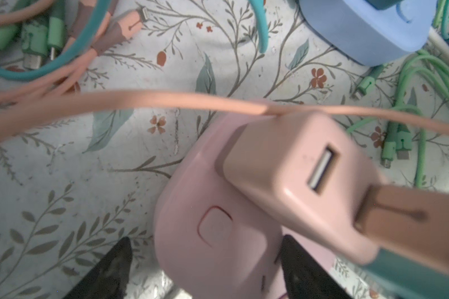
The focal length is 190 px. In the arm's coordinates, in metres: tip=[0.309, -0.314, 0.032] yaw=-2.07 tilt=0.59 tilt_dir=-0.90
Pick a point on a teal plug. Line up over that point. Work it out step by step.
Teal plug: pixel (4, 33)
Where the gripper would land: (203, 248)
Offset right in the picture ≈ -0.092 m
Offset up in the picture ≈ 0.097 m
Picture right, in the arm's axes = (cos(yaw), sin(yaw)) = (cos(-2.07), sin(-2.07)) = (-0.479, -0.878)
Picture up, in the arm's axes = (-sin(yaw), cos(yaw)) = (0.878, -0.479)
Move = offset right × picture right + offset up × picture up = -0.092 × (-0.479, -0.878) + 0.097 × (0.878, -0.479) = (0.129, 0.034) m
New position = tip + move = (0.309, -0.314) + (0.129, 0.034) = (0.438, -0.280) m
Length of the move = √(0.129² + 0.034²) = 0.133 m
Lined up before moving (within 0.02 m)? 0.133 ≥ 0.02, so no
